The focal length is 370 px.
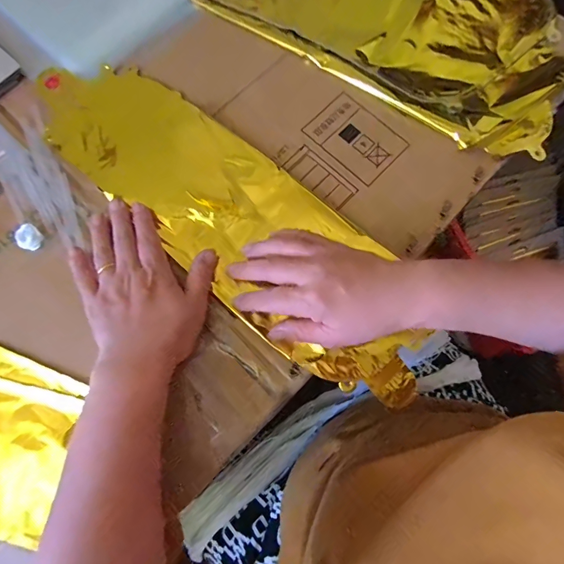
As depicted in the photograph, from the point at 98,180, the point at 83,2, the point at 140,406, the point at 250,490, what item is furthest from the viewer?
the point at 83,2

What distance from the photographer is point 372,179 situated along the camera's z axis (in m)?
0.36

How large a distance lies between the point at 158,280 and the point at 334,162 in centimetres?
20.5

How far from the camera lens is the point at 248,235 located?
34.7 centimetres

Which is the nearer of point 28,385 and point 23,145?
point 28,385

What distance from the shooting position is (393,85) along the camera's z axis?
1.267 feet

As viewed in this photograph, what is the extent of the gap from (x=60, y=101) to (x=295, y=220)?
280mm

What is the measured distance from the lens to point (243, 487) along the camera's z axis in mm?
492

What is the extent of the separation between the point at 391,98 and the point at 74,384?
404 mm

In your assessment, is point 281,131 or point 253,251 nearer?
point 253,251

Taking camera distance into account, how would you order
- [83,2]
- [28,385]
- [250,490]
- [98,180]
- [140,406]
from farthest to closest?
[83,2]
[250,490]
[98,180]
[28,385]
[140,406]

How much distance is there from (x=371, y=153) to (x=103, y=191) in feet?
0.87

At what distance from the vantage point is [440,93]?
1.265 ft

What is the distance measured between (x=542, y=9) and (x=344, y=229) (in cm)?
34.8

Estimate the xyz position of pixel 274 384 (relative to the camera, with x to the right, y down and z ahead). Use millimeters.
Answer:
(-6, 89, 322)

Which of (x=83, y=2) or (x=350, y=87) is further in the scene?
(x=83, y=2)

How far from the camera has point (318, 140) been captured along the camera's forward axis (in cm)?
37.7

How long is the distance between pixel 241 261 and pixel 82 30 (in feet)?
1.71

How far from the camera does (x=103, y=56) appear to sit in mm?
601

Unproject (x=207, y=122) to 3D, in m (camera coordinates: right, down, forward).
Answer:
(-0.075, -0.160, 0.373)

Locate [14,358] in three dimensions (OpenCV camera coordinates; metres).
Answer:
(-0.229, 0.066, 0.318)

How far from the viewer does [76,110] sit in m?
0.39

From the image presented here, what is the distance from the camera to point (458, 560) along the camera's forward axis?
0.18 m
